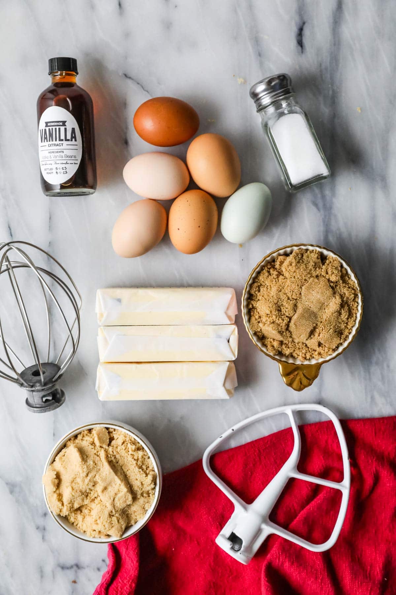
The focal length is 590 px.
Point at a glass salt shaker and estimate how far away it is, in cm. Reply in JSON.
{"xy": [289, 133], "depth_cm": 50.3}
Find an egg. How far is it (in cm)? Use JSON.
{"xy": [165, 121], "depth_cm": 48.7}
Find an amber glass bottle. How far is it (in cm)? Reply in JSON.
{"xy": [66, 134], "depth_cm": 48.5}
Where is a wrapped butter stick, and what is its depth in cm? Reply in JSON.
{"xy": [165, 305], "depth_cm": 52.0}
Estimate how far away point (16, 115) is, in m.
0.53
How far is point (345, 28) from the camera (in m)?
0.53
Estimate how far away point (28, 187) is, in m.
0.54
